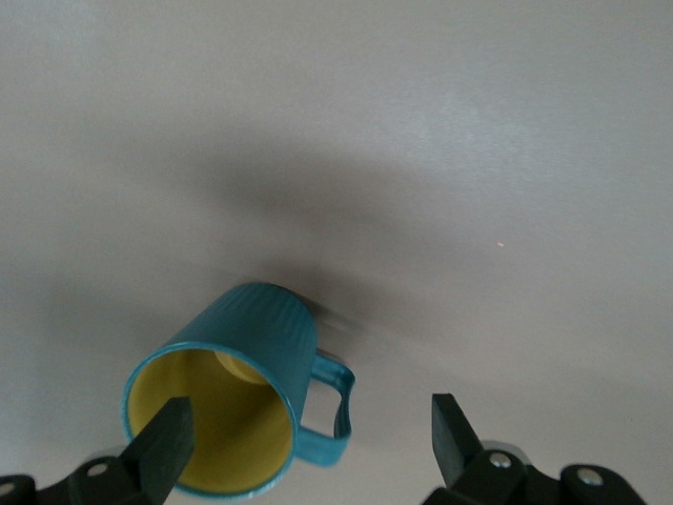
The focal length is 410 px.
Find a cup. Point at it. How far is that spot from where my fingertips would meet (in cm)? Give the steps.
Where the fingertips would meet: pixel (312, 402), depth ≈ 16.4 cm
Cup: pixel (244, 418), depth ≈ 24.2 cm
Ahead = object depth - fingertip depth = 24.2 - 16.4 = 7.8 cm
Right of the fingertips ≈ -4.6 cm
Down from the fingertips ≈ 3.8 cm
Total distance = √(ahead² + right² + down²) = √(7.8² + (-4.6)² + 3.8²) = 9.8 cm
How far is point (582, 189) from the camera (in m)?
0.229
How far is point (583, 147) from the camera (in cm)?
22.3
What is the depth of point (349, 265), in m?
0.252
